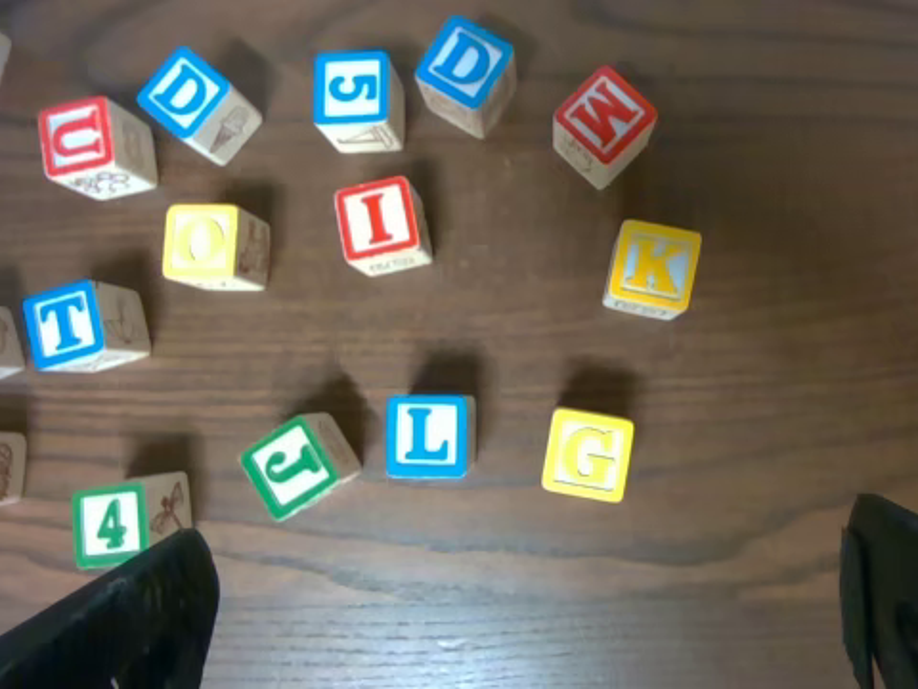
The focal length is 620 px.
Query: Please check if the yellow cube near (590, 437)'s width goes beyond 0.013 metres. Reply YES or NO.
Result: YES
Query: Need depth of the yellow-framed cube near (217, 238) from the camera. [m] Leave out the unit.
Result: 0.245
